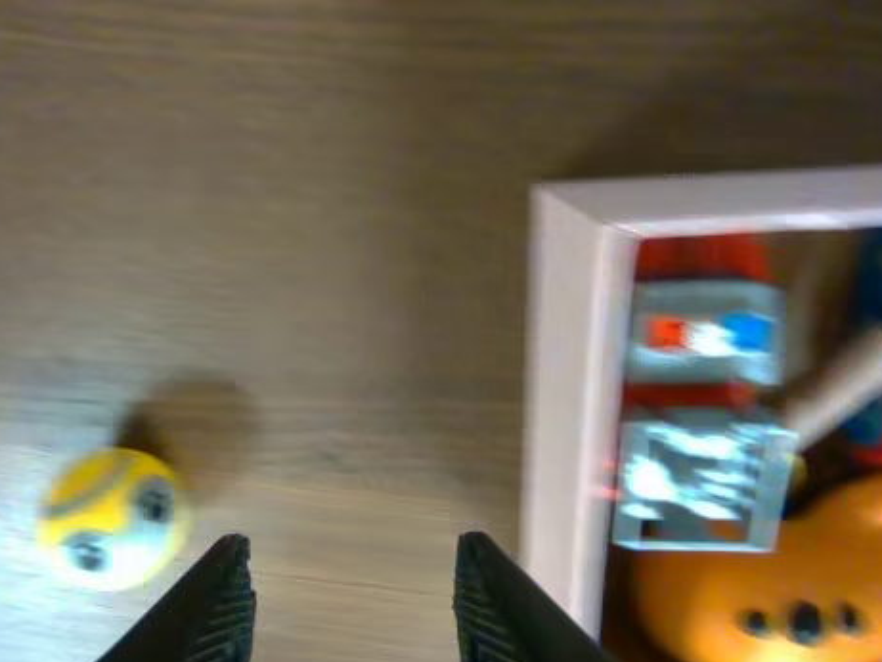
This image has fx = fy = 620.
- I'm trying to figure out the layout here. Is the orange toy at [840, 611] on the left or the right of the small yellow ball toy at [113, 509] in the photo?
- Right
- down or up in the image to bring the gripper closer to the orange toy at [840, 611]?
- Down
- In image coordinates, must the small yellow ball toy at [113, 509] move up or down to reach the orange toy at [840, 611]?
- Down
